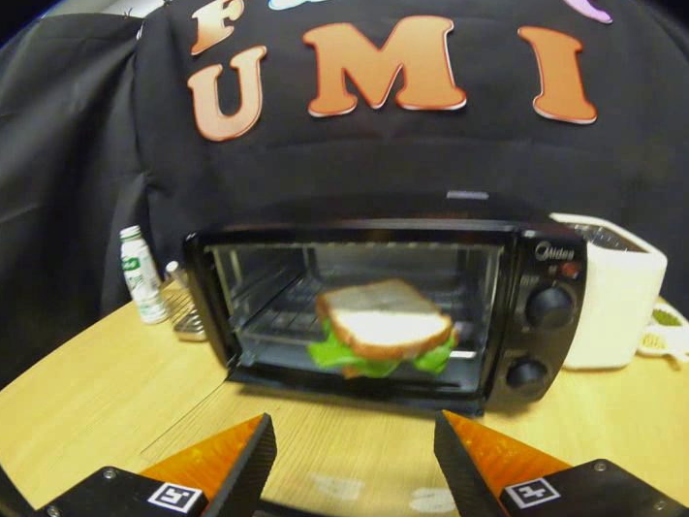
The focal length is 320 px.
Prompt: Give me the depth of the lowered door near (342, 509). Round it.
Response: 15 centimeters

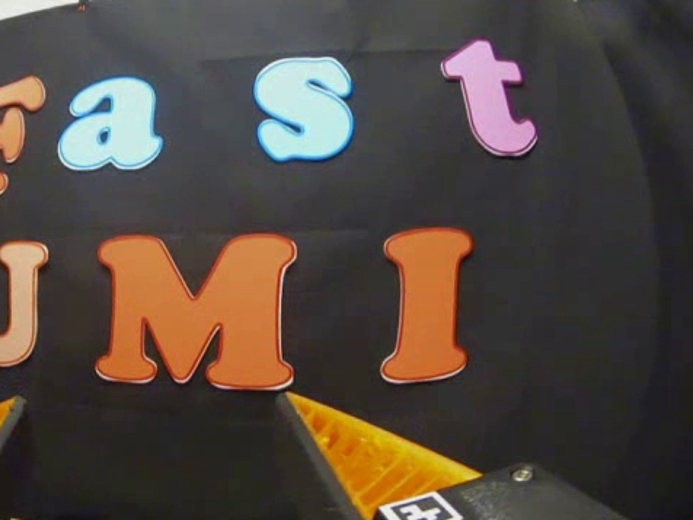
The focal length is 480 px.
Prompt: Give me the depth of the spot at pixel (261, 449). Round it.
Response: 75 centimeters

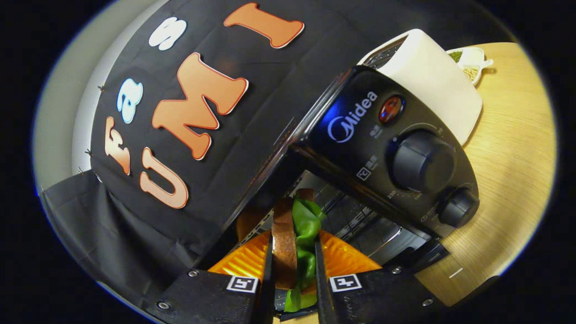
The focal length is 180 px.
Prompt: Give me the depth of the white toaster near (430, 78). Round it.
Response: 11 centimeters

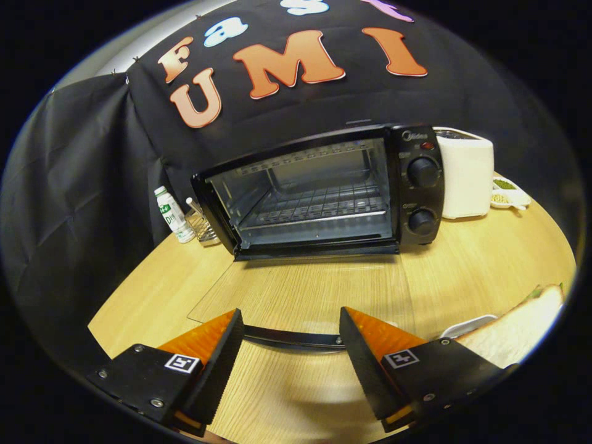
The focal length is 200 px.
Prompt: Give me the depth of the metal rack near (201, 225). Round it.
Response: 49 centimeters

